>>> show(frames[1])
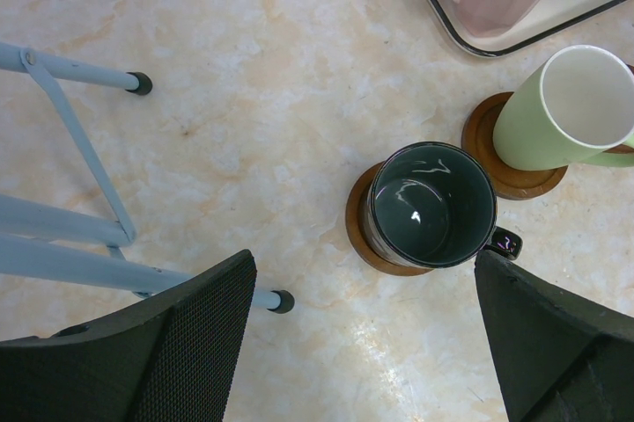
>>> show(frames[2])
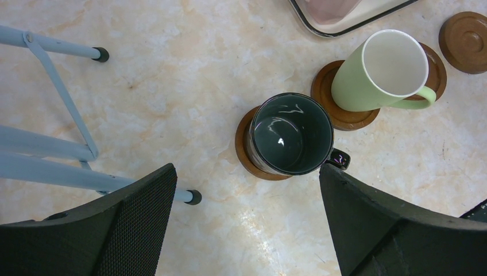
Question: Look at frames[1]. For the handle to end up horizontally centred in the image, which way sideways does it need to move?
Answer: left

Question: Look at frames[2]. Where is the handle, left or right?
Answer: right

